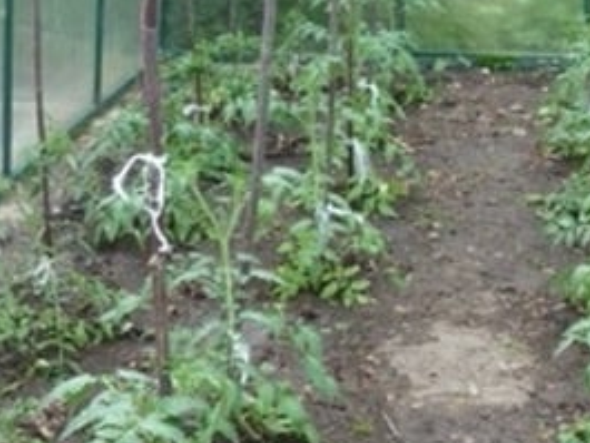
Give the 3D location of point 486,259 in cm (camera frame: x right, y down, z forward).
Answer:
(67, 13, 541)

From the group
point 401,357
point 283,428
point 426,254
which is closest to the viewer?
point 283,428

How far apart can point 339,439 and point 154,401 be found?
1413 millimetres

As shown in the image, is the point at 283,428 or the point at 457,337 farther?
the point at 457,337

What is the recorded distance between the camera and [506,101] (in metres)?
7.71

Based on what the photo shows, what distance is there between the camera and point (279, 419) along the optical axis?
3.86 metres

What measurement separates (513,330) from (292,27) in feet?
9.71

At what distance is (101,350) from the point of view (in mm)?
4559

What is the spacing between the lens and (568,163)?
6.45m

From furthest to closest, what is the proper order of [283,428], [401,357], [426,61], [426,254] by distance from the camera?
1. [426,61]
2. [426,254]
3. [401,357]
4. [283,428]

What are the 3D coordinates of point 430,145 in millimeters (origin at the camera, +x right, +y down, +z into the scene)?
(596, -332, 6822)

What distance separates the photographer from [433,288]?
5.14m

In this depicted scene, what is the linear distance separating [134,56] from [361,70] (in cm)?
186

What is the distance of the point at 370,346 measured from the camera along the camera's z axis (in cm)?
466

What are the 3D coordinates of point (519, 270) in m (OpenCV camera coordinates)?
(0.77, 0.17, 5.30)

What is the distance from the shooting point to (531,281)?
5191 mm

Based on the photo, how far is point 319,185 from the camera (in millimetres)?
5122

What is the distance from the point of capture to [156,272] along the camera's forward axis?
2928 mm

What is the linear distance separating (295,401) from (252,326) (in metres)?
0.80

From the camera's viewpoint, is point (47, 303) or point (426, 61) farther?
point (426, 61)

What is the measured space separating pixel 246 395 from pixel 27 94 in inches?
120

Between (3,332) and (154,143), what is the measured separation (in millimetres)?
1738
